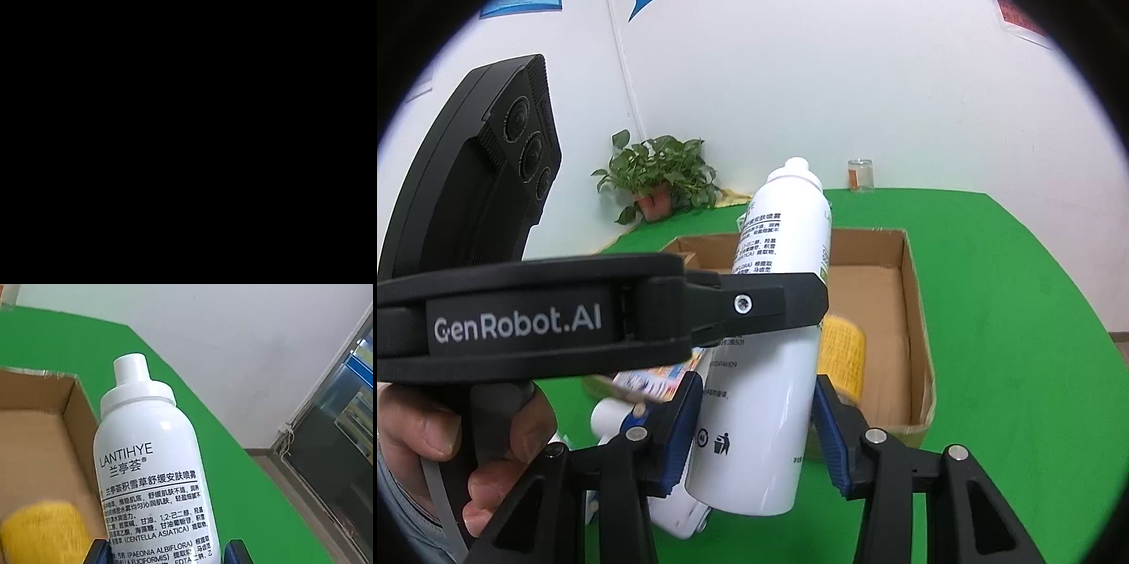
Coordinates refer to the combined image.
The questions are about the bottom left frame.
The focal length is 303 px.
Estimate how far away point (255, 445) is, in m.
2.447
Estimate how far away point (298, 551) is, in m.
0.567
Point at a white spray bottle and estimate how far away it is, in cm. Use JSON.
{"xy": [165, 501], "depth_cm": 10.2}
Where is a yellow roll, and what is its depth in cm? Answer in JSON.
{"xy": [43, 545], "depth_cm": 24.6}
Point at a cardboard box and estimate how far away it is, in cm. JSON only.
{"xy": [72, 403], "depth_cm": 46.8}
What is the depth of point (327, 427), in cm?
230.8
